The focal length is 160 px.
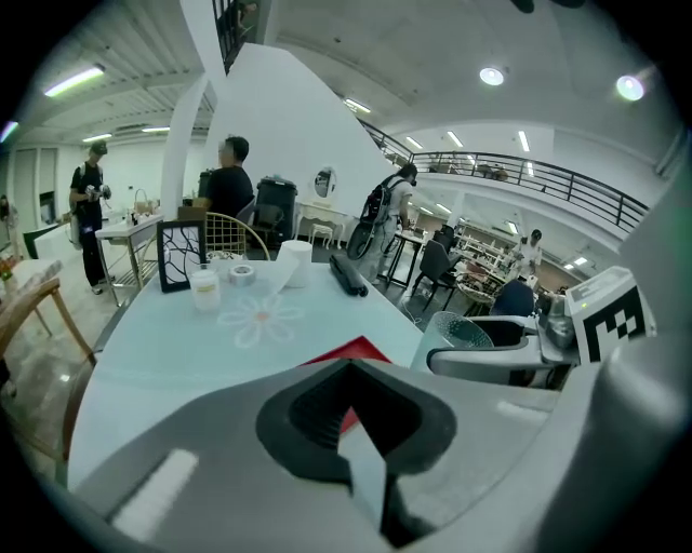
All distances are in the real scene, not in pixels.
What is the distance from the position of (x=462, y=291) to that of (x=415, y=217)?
3.975m

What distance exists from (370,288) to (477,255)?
4522 millimetres

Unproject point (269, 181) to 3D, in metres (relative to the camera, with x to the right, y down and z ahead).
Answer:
(-1.032, -1.297, 1.872)

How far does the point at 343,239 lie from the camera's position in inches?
128.91

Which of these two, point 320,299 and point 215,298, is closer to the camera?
point 215,298

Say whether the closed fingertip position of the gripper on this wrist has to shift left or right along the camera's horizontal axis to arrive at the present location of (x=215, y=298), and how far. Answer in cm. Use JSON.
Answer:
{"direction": "left", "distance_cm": 24.2}

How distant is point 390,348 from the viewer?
0.978 feet

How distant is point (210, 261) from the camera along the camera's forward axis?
1.266 feet

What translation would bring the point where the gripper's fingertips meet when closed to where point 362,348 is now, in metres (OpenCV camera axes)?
(0.020, 0.071, 0.168)

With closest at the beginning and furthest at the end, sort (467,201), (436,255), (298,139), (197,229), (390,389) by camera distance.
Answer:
1. (390,389)
2. (197,229)
3. (436,255)
4. (298,139)
5. (467,201)

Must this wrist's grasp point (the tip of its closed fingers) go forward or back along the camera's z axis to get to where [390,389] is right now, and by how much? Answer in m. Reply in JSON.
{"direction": "back", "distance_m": 0.045}

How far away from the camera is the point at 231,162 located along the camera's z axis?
0.933m

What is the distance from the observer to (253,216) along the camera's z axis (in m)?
2.025

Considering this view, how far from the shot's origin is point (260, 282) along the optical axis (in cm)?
37.8

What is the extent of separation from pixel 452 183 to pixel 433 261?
330.0cm

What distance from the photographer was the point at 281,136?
204.5 centimetres

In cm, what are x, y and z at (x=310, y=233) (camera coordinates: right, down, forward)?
(-65.6, -81.8, 285.3)

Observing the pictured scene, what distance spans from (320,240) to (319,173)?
125.1cm

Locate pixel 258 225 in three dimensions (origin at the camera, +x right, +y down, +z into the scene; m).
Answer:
(-1.173, -0.718, 1.963)

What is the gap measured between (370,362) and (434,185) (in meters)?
5.062

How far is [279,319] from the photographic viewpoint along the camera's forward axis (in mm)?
293

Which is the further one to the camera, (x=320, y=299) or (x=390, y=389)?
(x=320, y=299)

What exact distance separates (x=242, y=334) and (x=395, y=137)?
19.068ft

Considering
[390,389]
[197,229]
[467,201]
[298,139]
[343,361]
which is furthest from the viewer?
[467,201]

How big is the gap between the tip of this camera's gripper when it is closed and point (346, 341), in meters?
0.190

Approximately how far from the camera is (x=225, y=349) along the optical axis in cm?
20.0

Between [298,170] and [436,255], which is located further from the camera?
[298,170]
